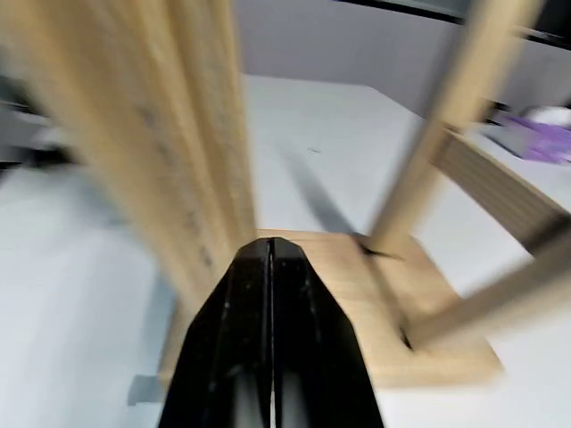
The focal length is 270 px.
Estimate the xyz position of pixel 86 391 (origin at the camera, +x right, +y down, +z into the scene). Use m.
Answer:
(-0.117, 0.098, 0.163)

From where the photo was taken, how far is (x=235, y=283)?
6.9 centimetres

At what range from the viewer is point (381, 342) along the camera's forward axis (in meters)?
0.193

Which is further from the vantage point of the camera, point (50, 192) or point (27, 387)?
point (50, 192)

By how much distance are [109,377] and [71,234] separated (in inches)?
5.86

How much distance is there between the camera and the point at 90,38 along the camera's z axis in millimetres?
77

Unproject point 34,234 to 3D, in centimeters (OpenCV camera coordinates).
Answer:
(-22.3, 0.5, 24.5)

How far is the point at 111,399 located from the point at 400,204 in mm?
245

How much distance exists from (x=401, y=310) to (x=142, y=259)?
223 millimetres

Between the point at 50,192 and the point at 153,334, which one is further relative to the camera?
the point at 50,192

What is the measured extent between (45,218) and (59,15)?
261 millimetres

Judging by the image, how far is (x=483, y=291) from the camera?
151mm

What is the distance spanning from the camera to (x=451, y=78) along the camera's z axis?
0.178 meters

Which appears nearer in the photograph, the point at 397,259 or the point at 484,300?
the point at 484,300

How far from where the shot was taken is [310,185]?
0.375 metres

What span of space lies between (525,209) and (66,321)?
29.3 centimetres

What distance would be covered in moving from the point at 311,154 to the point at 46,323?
386mm

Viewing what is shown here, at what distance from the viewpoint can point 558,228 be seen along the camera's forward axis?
0.405 ft

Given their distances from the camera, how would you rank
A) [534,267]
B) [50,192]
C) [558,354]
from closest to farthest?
[534,267] < [558,354] < [50,192]

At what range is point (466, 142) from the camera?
0.604ft

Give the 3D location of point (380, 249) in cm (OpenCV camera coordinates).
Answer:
(9.5, 1.9, 25.4)

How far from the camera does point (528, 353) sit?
217 millimetres

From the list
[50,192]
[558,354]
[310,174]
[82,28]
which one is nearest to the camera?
[82,28]
